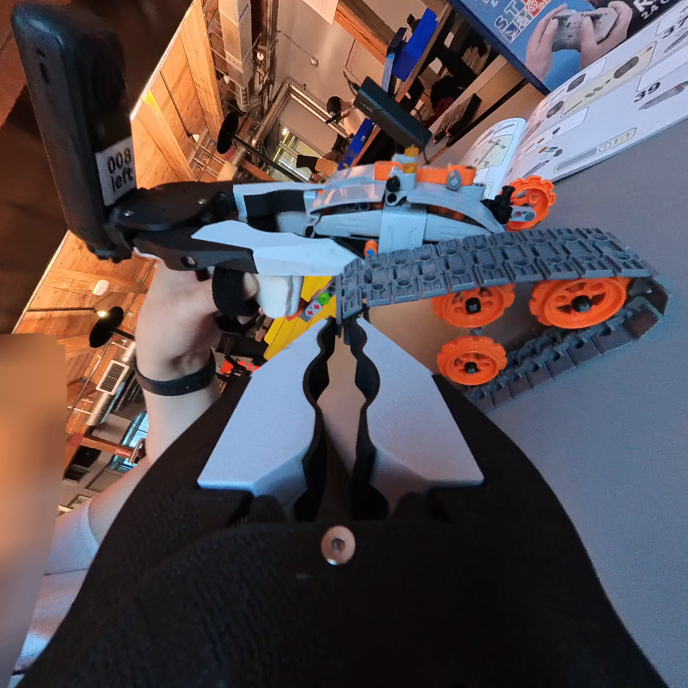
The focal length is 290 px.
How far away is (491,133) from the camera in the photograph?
0.318 meters

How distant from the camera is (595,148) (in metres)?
0.204

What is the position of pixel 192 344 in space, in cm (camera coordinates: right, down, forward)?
(-11.7, 0.0, 22.3)

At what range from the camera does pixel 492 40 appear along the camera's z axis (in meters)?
0.269

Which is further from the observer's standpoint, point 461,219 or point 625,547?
point 461,219

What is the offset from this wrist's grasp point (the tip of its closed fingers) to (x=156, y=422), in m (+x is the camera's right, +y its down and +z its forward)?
(-0.182, 0.090, 0.129)

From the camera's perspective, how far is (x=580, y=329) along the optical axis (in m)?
0.147

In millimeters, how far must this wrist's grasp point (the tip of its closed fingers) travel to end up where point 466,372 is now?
92

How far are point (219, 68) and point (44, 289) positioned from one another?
13.993ft

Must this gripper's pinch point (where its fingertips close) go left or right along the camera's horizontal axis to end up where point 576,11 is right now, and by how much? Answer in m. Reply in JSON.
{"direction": "right", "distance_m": 0.185}

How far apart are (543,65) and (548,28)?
0.030m

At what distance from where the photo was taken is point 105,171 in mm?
162

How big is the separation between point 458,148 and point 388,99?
26.5 centimetres

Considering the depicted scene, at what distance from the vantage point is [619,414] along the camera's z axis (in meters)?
0.125

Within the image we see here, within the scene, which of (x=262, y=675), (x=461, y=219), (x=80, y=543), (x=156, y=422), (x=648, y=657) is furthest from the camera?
(x=80, y=543)

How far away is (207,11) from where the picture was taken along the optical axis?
12.751ft

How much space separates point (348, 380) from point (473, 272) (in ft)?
0.970

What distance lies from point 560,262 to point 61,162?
9.82 inches

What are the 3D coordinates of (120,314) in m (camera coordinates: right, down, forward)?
(-2.299, -0.305, 2.975)

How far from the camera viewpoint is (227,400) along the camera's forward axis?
0.282 ft

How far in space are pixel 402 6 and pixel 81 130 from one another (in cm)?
654.4

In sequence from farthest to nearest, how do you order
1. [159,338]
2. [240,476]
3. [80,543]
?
[80,543] > [159,338] > [240,476]

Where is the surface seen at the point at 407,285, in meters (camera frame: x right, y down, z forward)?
(0.029, -0.027, 0.132)

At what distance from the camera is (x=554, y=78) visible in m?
0.276

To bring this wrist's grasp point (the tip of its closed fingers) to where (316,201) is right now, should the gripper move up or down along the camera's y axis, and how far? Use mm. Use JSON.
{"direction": "up", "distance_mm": 69}

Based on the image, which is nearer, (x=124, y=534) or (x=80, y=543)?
(x=124, y=534)

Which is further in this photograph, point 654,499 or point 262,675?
point 654,499
